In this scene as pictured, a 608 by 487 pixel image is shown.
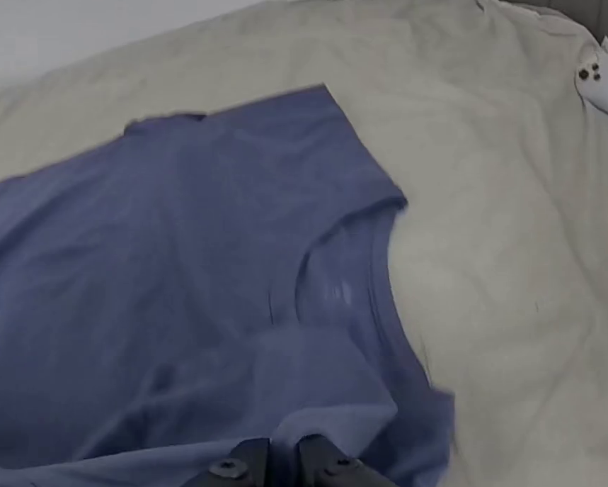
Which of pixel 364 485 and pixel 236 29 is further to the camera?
pixel 236 29

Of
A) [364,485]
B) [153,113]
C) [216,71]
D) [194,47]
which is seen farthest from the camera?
[194,47]

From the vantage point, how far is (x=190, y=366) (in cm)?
24.6

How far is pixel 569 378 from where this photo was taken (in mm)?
204

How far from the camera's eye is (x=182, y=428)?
0.217 m

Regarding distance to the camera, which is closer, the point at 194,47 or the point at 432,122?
the point at 432,122

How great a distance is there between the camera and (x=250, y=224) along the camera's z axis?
0.327 m

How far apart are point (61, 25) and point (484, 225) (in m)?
1.193

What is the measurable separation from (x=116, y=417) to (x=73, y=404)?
0.137 ft

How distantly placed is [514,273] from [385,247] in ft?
0.318

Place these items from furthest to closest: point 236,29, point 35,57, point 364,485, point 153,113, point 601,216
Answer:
point 35,57, point 236,29, point 153,113, point 601,216, point 364,485

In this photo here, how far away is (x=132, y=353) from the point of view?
0.849ft

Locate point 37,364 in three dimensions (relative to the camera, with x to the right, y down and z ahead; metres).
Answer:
(-0.207, 0.092, 0.258)

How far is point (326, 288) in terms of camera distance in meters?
0.277

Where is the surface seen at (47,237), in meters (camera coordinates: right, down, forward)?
(-0.260, -0.009, 0.355)

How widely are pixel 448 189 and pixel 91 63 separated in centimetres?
93.9

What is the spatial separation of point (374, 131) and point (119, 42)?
0.939m

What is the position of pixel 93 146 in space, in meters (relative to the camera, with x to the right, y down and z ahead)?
(-0.278, -0.132, 0.479)

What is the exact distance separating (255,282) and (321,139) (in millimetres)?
173

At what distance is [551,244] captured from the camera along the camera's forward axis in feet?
0.888

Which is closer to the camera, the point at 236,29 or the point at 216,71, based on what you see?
the point at 216,71

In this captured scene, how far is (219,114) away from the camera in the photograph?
1.472 ft

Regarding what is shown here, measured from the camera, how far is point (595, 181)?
0.306 m
